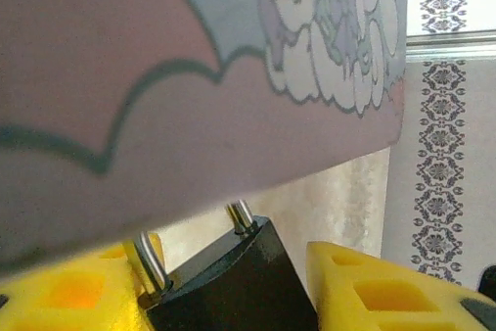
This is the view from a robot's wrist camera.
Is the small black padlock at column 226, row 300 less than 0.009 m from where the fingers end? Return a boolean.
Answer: False
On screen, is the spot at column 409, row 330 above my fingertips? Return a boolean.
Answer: False
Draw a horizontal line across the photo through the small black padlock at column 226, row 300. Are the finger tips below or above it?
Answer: Above
